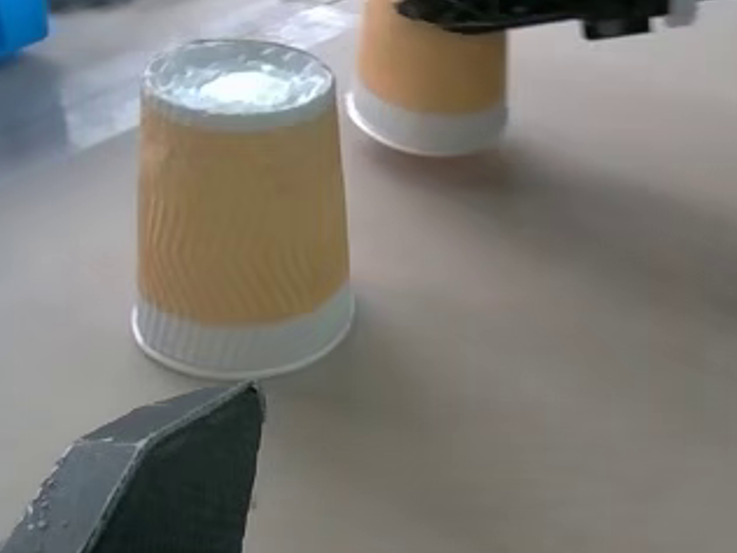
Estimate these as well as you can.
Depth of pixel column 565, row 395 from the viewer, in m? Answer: 0.289 m
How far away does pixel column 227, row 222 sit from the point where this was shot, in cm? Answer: 27.6 cm
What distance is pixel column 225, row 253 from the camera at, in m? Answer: 0.280 m
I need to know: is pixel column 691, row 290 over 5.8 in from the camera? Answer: yep
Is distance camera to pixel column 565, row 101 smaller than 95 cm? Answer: yep
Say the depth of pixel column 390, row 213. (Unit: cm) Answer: 37.5 cm
